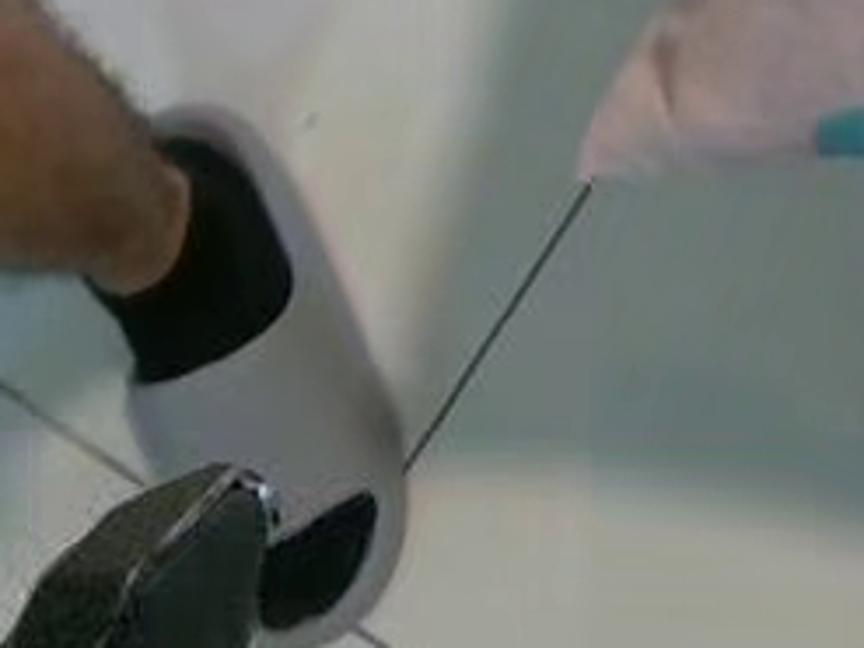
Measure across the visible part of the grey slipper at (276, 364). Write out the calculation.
True size ≈ 12.9 cm
Endpoints: (134, 425), (360, 330)
Size in the image = √((360 − 134)² + (425 − 330)²) = 245 px
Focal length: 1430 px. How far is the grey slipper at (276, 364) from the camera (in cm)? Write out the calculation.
Depth = focal length × true size ÷ size in the image = 1430 × 12.9 ÷ 245 = 75.3 cm
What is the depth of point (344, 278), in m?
0.81
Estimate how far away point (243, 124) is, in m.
0.84
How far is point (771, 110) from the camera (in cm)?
33.0
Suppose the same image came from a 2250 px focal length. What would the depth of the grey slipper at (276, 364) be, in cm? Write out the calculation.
Depth = focal length × true size ÷ size in the image = 2250 × 12.9 ÷ 245 = 118.5 cm
